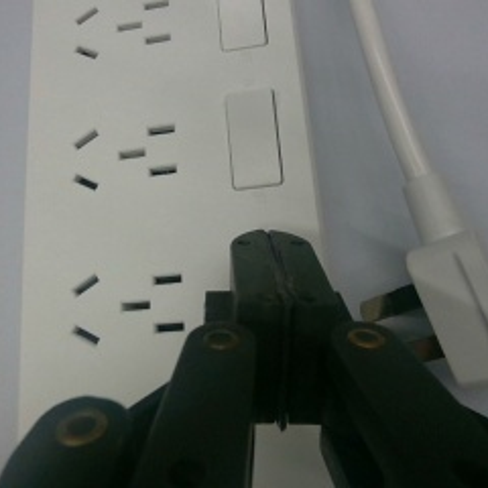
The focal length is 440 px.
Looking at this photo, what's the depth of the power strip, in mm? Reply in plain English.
It's roughly 126 millimetres from the lens.

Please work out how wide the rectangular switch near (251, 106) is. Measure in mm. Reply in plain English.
13 millimetres

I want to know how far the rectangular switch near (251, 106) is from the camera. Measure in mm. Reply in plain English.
Maybe 125 millimetres.

